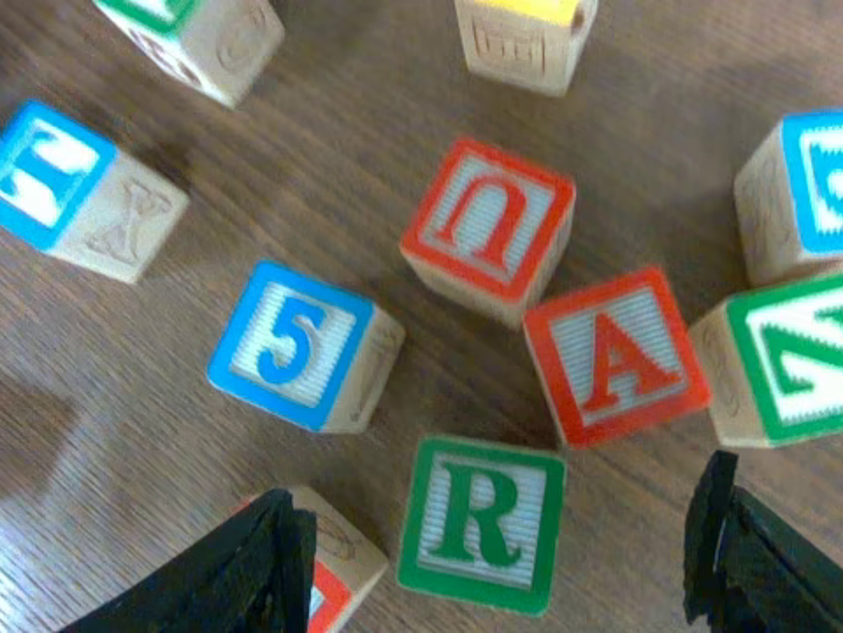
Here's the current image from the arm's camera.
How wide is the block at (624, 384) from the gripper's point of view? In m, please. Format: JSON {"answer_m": 0.031}
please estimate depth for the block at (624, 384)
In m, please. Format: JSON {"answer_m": 0.113}
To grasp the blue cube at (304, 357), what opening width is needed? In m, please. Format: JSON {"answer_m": 0.039}
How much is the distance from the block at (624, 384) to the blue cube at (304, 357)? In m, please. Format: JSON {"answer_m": 0.067}
